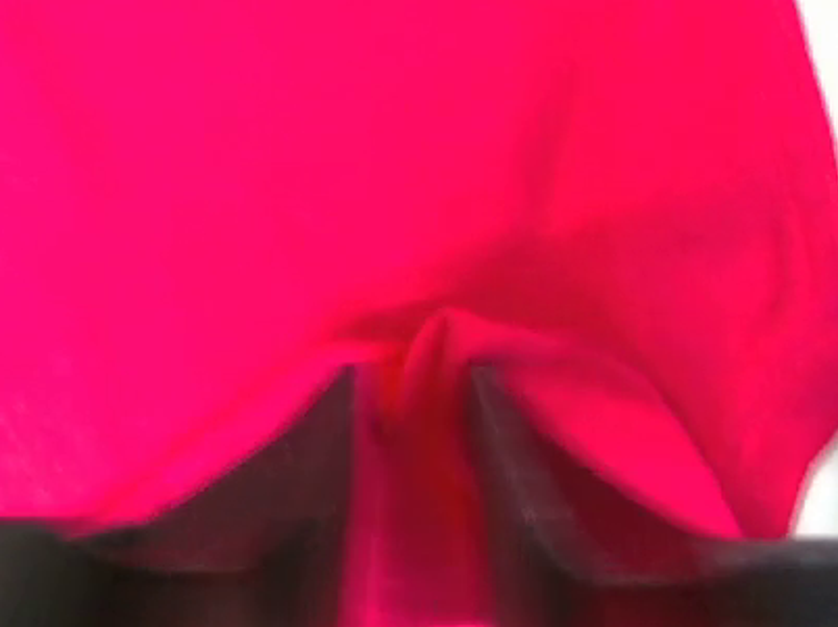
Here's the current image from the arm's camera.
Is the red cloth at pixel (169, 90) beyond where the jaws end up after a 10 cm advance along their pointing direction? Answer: no
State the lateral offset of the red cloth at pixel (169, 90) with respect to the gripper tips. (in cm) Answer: Roughly 5.4 cm left for the red cloth at pixel (169, 90).
